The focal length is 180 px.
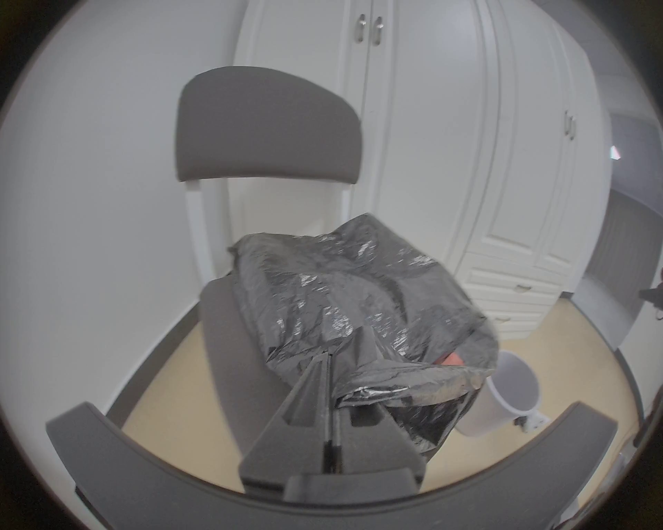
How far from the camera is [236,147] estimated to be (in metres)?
0.22

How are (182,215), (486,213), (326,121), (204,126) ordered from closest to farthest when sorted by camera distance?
(204,126), (326,121), (486,213), (182,215)

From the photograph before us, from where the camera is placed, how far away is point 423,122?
358 millimetres

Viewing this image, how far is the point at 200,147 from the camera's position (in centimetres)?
19.2

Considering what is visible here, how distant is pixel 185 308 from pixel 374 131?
91.4 cm

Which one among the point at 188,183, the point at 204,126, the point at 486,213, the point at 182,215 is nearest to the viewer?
the point at 204,126

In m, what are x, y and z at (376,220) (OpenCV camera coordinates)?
(0.112, -0.112, 0.421)

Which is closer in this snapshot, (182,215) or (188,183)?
(188,183)

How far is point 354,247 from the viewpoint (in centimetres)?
37.2

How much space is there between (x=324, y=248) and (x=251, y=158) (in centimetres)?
22.6

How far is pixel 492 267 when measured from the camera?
0.52 meters

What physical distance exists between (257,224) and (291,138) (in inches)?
13.80

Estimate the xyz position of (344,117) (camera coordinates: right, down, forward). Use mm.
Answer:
(31, -331, 325)

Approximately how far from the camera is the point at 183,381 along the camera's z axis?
1.475ft

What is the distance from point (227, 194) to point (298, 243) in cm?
35.2

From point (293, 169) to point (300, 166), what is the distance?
1.5 centimetres

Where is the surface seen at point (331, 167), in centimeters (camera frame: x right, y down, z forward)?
(0.3, -20.9, 35.2)

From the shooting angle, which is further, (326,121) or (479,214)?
(479,214)

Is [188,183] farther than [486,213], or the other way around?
[486,213]

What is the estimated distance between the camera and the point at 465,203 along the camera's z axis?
0.44 metres

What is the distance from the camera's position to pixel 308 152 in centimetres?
30.5

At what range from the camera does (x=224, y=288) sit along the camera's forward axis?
27.6cm

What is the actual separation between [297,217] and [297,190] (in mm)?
82
